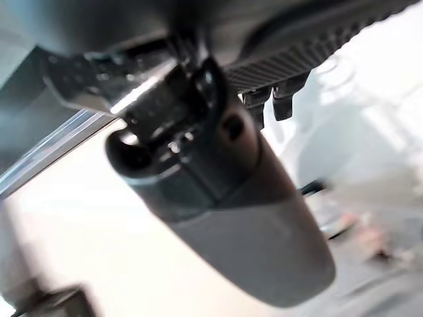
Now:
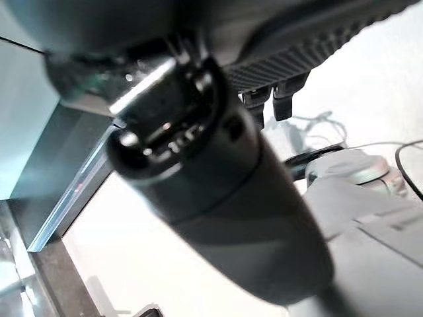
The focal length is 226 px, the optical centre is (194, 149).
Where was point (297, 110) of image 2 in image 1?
[369, 126]
